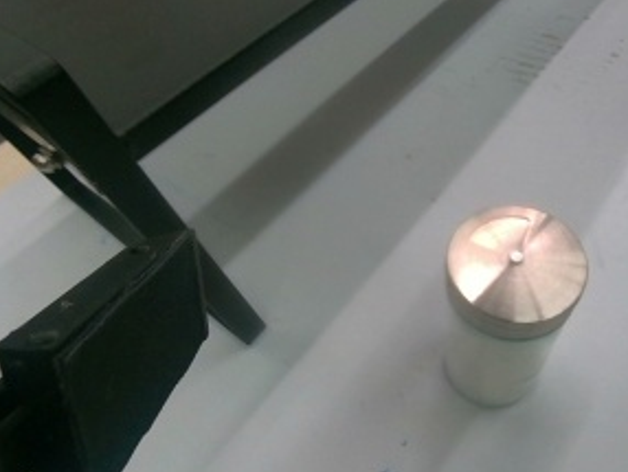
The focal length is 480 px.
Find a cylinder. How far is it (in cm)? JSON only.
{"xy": [519, 260], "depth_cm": 13.8}
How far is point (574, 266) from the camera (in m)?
0.136
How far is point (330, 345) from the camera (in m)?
0.220
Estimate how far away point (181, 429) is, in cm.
20.5
